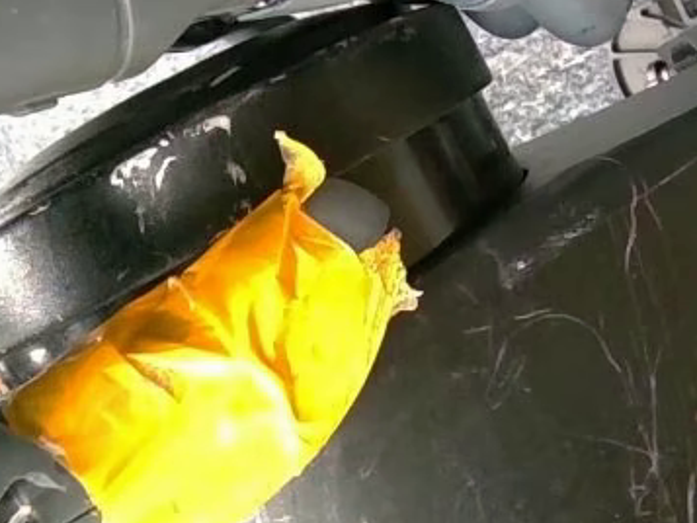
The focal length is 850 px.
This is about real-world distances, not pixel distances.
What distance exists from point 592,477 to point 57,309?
0.248 ft

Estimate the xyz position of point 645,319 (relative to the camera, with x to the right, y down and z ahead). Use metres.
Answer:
(0.042, 0.008, 0.119)

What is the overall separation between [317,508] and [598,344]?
0.044 meters

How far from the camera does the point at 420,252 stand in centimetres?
11.5

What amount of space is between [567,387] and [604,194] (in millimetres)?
28

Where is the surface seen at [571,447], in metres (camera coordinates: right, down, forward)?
(0.031, 0.026, 0.116)

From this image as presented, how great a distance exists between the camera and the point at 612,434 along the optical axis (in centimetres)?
11.8

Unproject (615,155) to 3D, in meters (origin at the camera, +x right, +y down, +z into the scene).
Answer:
(0.039, -0.015, 0.121)

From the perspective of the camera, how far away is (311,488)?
10.9cm

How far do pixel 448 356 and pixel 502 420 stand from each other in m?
0.012

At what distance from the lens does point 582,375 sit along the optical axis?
11.6 centimetres

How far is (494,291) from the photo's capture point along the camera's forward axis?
113 mm

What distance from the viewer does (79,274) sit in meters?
0.109

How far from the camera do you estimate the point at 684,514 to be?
121 mm

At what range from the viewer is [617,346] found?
118 mm

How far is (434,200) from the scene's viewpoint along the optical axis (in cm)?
11.7
